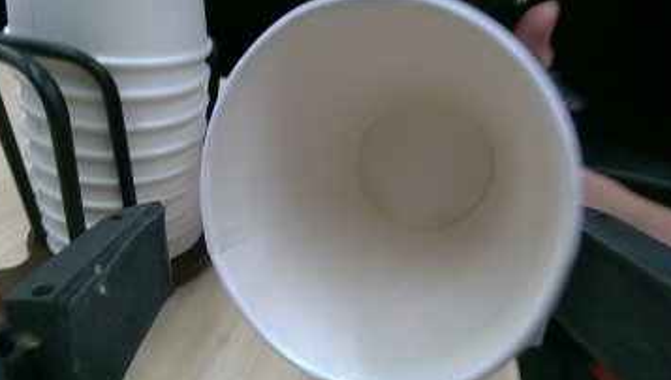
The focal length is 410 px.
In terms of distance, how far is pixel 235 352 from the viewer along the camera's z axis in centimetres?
19.8

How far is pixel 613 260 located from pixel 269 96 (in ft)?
0.258

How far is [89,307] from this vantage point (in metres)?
0.062

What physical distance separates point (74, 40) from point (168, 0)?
0.040 metres

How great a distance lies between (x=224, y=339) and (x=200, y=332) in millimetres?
14

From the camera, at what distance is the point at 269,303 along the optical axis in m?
0.102

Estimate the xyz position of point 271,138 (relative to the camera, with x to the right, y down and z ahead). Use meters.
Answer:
(-0.018, -0.014, 0.111)

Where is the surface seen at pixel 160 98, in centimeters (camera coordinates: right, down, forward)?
(-7.7, -4.0, 17.5)

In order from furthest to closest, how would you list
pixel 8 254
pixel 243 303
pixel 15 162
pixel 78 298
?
pixel 8 254
pixel 15 162
pixel 243 303
pixel 78 298

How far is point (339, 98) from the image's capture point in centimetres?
11.8

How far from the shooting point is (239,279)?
3.97 inches

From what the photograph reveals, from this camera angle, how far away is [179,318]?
0.209 meters

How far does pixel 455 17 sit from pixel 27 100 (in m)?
0.181

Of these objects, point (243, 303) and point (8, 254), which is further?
point (8, 254)

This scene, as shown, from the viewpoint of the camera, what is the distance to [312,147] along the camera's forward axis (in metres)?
0.125

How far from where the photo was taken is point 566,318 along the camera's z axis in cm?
7.6

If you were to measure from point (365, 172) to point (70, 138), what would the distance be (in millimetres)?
105

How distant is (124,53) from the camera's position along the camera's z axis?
0.160 m

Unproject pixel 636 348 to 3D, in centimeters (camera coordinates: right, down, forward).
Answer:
(4.5, 2.4, 6.4)

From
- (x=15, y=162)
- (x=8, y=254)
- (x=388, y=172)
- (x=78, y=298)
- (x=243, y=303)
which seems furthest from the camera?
(x=8, y=254)

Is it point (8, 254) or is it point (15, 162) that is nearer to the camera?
point (15, 162)

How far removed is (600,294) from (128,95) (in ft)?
0.563

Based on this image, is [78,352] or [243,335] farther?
[243,335]
